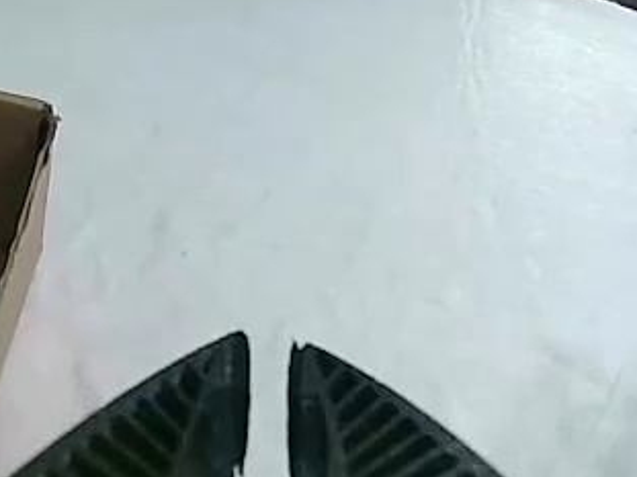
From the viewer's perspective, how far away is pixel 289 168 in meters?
0.310

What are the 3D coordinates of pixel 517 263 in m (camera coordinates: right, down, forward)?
(0.065, 0.008, 0.305)

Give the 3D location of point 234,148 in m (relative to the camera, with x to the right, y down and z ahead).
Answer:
(-0.028, -0.030, 0.310)

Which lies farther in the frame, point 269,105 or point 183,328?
point 269,105

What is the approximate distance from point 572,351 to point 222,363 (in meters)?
0.177

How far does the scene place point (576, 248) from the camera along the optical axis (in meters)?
0.317

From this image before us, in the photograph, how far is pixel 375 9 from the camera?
1.299ft

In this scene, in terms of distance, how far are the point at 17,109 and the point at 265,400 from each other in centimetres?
9.6

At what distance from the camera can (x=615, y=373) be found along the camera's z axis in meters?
0.281

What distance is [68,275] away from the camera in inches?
10.08

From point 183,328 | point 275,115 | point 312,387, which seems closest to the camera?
point 312,387

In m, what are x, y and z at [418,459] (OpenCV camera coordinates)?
(0.012, 0.026, 0.108)

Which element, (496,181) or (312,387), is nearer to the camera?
(312,387)

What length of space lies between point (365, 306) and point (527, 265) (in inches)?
2.50

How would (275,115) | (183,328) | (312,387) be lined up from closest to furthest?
1. (312,387)
2. (183,328)
3. (275,115)

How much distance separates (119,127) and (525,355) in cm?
14.8

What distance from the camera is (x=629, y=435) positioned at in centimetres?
26.5

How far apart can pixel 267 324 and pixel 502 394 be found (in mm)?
70

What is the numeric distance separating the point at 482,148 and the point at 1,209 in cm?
18.0

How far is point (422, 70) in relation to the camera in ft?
1.220

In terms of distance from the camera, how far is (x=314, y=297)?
272 millimetres

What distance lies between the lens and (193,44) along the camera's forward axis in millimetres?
347

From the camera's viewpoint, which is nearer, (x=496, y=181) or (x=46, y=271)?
(x=46, y=271)
